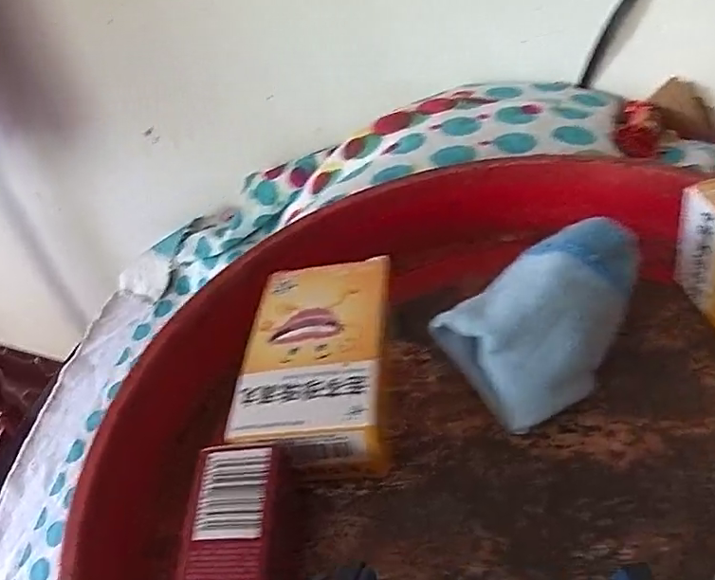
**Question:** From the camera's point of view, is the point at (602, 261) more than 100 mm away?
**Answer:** Yes

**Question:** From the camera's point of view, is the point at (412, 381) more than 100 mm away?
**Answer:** Yes

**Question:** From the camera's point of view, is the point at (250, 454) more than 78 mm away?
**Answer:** Yes

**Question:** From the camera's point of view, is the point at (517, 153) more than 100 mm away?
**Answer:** Yes

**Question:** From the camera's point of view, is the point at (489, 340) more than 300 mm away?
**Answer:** No

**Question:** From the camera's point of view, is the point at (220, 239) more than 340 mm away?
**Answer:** Yes

